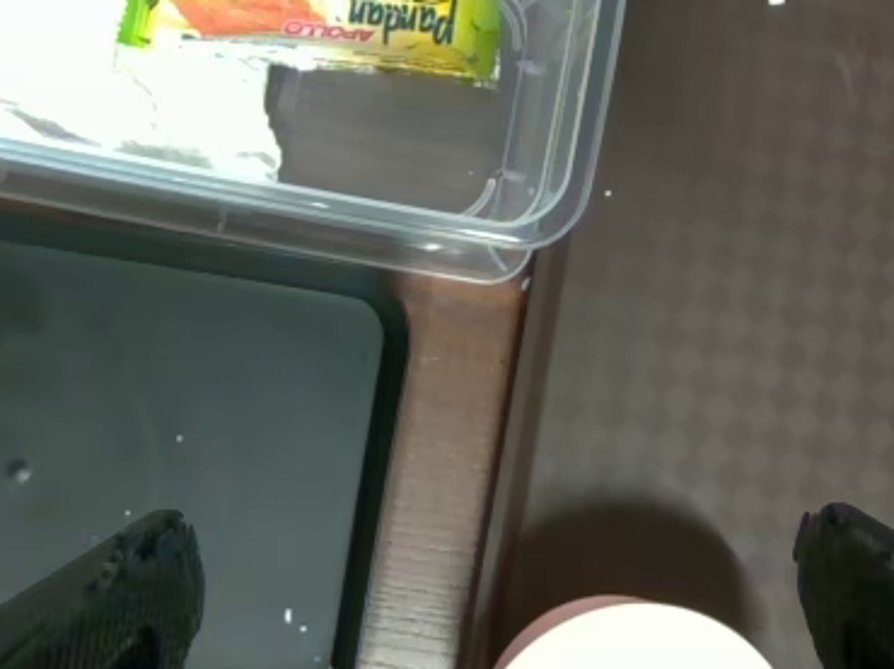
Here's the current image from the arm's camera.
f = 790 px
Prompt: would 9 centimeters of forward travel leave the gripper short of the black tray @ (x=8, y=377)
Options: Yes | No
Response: Yes

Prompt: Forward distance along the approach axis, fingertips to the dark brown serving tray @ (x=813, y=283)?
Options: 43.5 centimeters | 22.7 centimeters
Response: 22.7 centimeters

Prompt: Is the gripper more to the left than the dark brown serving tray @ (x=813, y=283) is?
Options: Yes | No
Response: Yes

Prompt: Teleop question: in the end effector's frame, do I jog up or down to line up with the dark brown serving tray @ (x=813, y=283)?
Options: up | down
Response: down

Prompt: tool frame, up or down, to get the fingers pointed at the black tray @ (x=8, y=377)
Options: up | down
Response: down

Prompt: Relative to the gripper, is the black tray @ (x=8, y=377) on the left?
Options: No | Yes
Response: Yes

